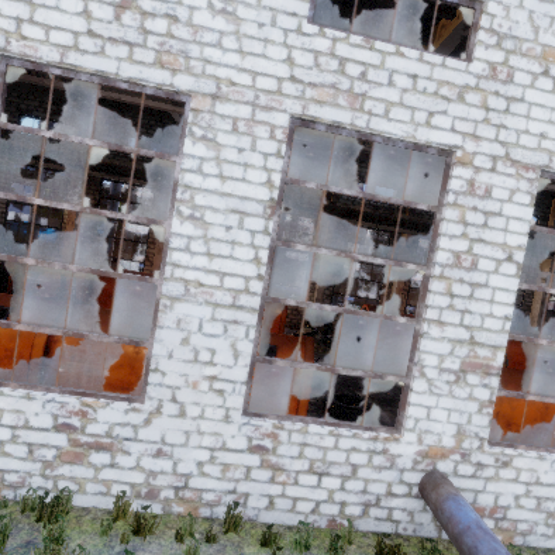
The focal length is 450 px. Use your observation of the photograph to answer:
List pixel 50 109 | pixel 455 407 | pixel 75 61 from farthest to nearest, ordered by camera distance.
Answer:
pixel 50 109, pixel 455 407, pixel 75 61

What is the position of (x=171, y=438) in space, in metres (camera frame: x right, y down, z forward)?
(-1.74, 2.71, 7.69)

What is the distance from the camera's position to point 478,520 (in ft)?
21.1

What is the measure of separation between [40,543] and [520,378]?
36.0 feet

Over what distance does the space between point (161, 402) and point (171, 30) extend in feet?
19.5

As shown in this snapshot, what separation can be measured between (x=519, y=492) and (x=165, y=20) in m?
10.2

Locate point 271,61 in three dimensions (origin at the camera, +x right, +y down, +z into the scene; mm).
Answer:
(-71, -3485, 7346)

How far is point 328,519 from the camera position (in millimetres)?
7906

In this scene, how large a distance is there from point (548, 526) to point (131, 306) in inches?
705

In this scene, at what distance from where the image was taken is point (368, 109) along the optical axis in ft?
24.5

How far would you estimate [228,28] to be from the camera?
7.29 metres

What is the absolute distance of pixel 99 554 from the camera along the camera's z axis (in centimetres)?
666

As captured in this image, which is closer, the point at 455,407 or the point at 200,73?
the point at 200,73

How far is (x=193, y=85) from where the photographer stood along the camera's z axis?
7.32 m

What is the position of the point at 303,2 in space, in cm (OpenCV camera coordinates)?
(45, -444, 730)

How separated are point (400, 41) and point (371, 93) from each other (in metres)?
7.30

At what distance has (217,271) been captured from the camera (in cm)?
754

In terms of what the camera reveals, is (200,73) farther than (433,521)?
No

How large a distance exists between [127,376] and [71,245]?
1638 cm

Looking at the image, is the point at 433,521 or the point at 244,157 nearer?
the point at 244,157

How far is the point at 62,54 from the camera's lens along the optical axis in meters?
7.22

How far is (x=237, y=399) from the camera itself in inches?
303

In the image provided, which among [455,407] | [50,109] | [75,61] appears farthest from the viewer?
[50,109]
